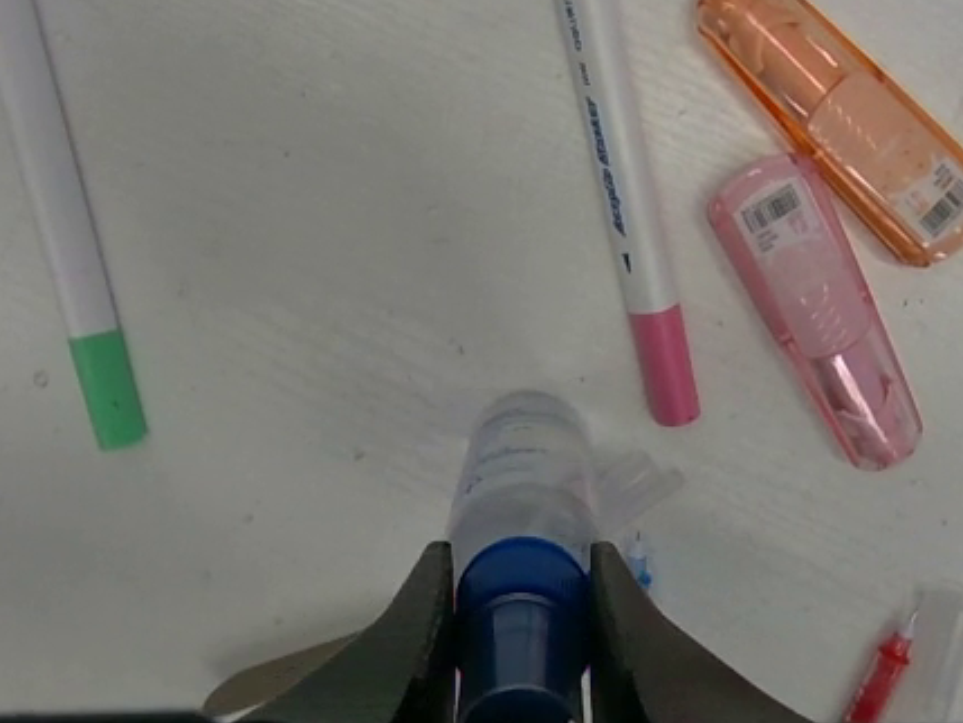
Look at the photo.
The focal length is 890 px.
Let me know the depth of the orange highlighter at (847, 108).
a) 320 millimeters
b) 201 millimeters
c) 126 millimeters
b
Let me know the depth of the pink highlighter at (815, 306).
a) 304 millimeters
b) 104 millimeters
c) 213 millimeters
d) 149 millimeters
c
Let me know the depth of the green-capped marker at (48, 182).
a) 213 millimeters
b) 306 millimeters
a
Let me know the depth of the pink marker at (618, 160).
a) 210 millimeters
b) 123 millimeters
a
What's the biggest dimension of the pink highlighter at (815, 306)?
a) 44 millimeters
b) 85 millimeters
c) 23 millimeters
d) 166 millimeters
b
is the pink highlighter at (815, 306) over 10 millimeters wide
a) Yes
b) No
a
